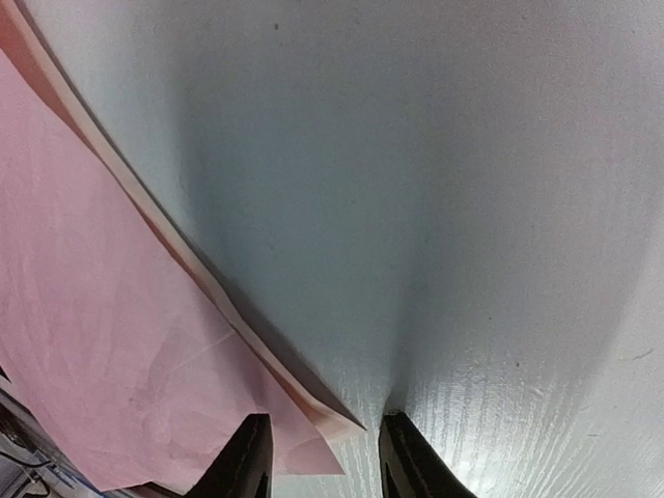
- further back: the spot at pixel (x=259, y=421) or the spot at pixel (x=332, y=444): the spot at pixel (x=332, y=444)
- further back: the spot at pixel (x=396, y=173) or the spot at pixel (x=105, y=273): the spot at pixel (x=105, y=273)
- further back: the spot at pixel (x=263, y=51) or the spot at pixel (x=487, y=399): the spot at pixel (x=487, y=399)
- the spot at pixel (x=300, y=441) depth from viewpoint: 11 centimeters
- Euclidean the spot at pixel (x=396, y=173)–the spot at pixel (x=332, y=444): 9 centimeters
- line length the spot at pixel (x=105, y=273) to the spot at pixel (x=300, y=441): 9 centimeters
